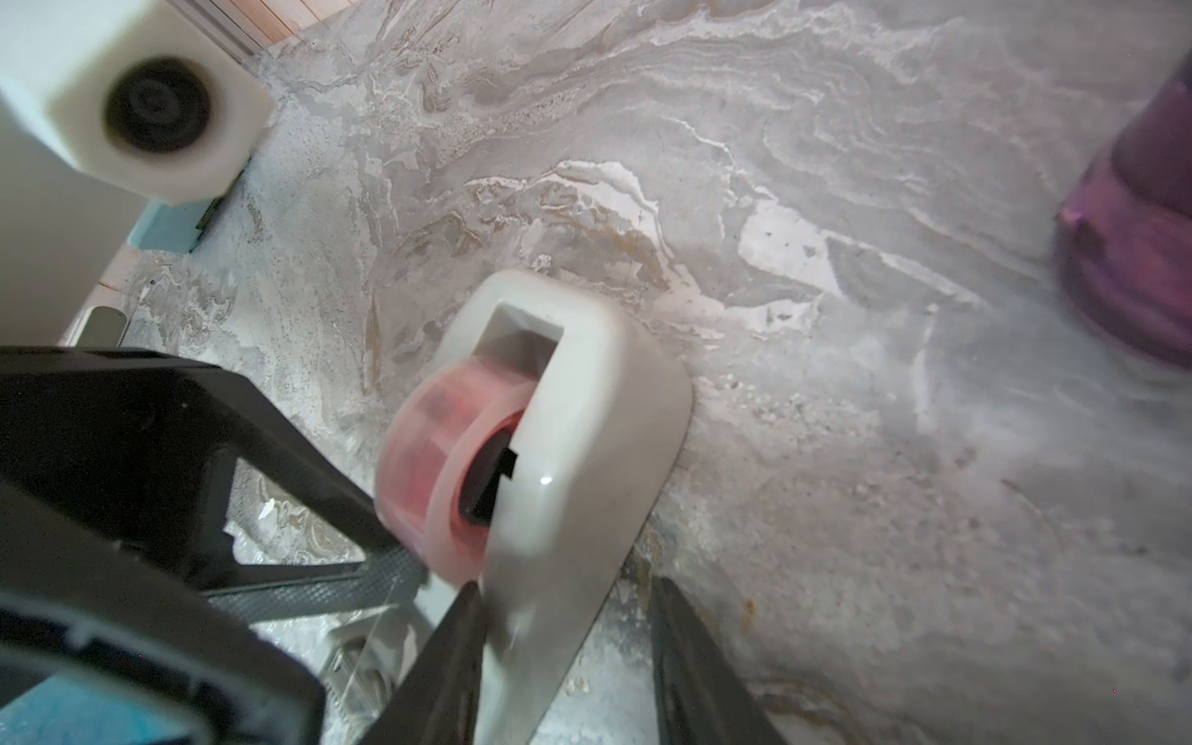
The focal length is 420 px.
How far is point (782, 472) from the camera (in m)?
0.109
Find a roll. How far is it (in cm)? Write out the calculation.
Location: (444, 451)
Edge pixels: (383, 445), (496, 479)
Apparent size = √((496 - 383)² + (479 - 445)²) = 118 px
Physical size ≈ 2.6 cm
Distance = focal length × physical size / apparent size = 420 × 2.6 / 118 = 9.3 cm
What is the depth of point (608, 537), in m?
0.106
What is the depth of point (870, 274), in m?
0.114
